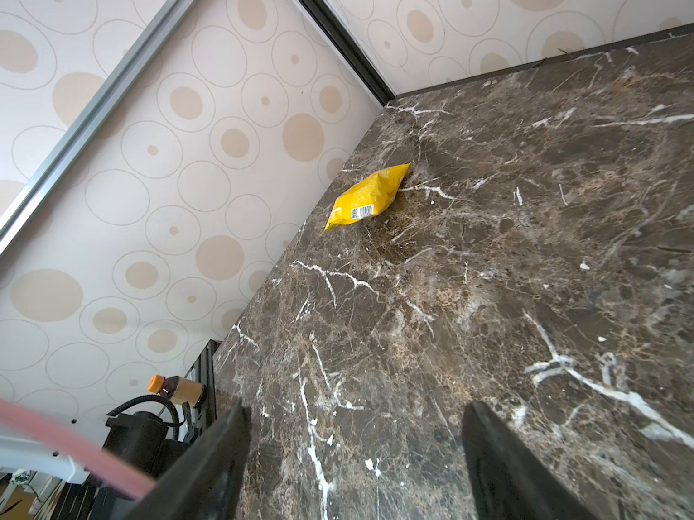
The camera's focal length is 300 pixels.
the yellow packet forward offset from fingertips along the tool axis = 14 inches.
